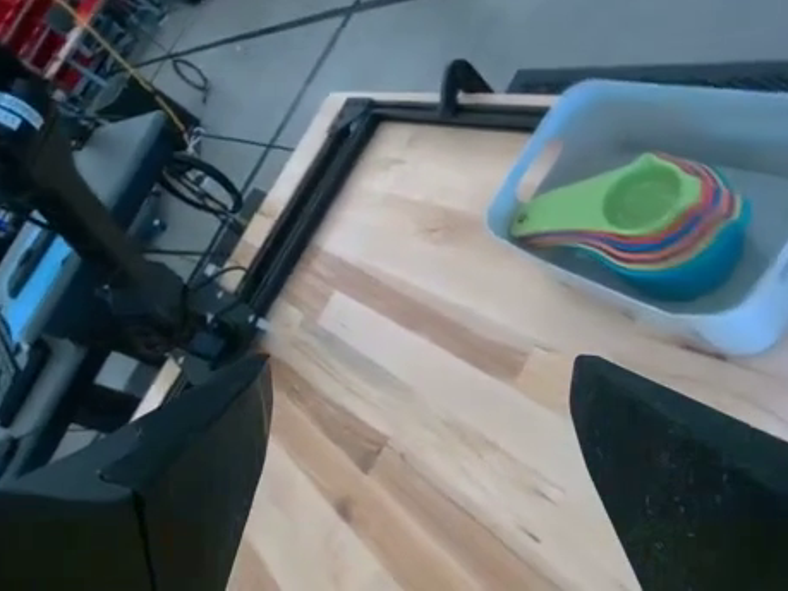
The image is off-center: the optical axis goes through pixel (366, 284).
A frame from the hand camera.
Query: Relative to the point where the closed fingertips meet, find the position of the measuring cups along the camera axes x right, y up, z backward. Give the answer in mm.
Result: [161, 62, -239]
